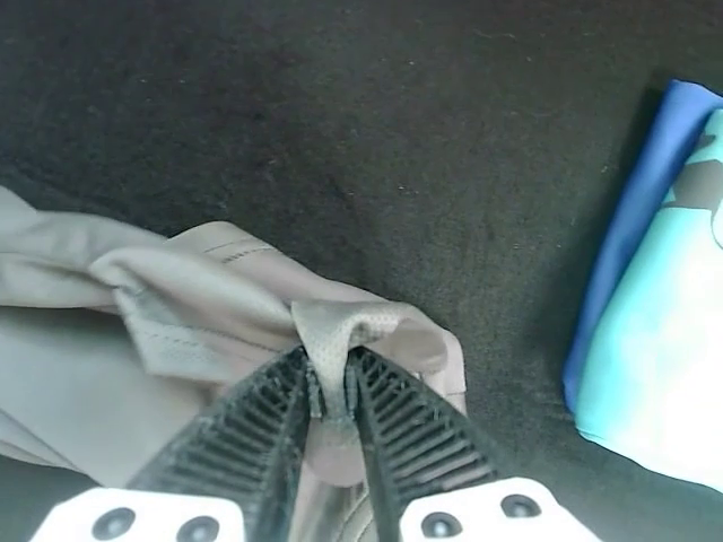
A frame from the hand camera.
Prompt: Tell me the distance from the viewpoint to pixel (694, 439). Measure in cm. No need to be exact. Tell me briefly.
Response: Around 19cm.

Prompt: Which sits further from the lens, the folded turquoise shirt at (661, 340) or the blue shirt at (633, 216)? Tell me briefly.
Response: The blue shirt.

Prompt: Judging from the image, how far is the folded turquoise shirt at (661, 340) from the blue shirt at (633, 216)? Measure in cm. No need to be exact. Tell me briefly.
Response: The distance is about 6cm.

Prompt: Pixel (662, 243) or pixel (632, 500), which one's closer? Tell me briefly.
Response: Pixel (662, 243) sits closer.

